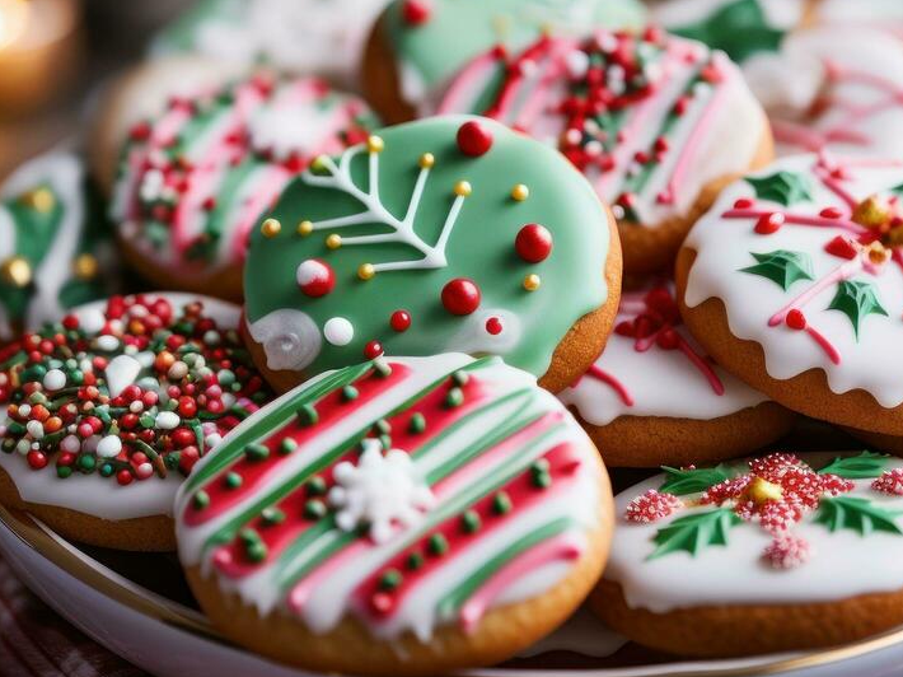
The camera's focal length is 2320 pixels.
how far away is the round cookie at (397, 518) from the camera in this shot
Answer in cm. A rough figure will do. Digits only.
37
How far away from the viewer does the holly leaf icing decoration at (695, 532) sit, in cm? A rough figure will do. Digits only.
38
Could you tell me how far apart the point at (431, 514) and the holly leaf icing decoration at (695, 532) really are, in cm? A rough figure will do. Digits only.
4
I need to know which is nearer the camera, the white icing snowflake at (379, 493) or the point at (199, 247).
white icing snowflake at (379, 493)
